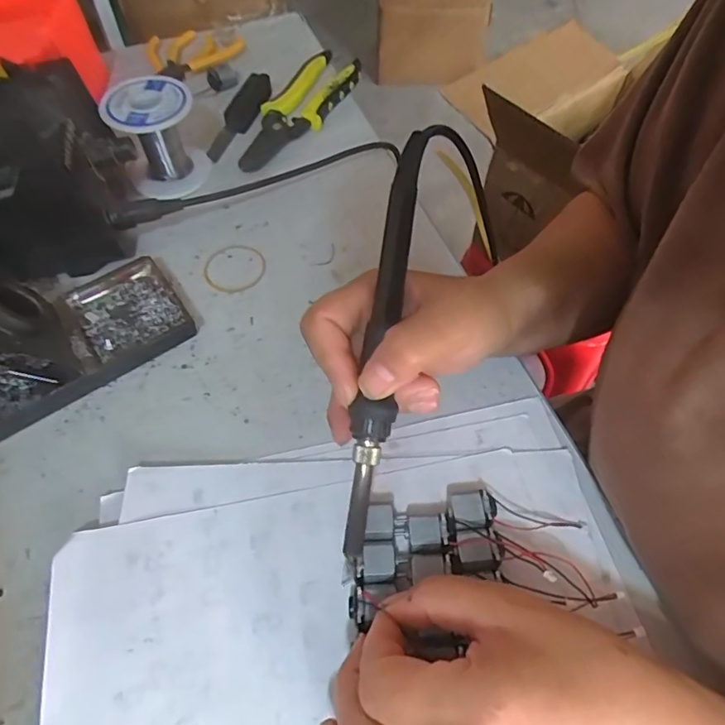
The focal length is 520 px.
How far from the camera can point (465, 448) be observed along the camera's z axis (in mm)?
300

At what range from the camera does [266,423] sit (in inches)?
12.37

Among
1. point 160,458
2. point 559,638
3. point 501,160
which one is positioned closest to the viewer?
point 559,638

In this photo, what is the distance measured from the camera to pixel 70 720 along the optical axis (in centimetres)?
23.2

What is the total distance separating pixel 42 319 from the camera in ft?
0.97

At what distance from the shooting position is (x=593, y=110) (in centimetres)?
72.8

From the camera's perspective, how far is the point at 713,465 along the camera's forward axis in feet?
0.64

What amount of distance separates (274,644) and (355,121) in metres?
0.54

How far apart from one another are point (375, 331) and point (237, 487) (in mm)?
118

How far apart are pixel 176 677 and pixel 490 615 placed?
150mm

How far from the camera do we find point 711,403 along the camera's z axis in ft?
0.65

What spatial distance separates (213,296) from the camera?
36.6 centimetres

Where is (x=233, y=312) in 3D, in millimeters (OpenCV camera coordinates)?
(-88, -34, 358)

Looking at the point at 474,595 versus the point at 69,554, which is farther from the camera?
the point at 69,554

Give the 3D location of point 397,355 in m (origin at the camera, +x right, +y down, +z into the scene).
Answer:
(0.015, -0.003, 0.224)

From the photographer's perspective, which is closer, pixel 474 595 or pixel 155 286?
pixel 474 595

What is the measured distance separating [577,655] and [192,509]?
0.639 ft

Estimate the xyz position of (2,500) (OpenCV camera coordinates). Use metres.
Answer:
(-0.200, 0.077, 0.292)

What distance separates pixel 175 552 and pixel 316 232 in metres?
0.24

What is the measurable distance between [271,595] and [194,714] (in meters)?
0.06

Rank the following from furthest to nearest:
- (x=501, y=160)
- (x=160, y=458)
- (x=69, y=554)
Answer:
(x=501, y=160)
(x=160, y=458)
(x=69, y=554)

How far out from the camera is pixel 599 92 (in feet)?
2.32

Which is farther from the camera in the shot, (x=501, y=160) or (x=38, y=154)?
(x=501, y=160)
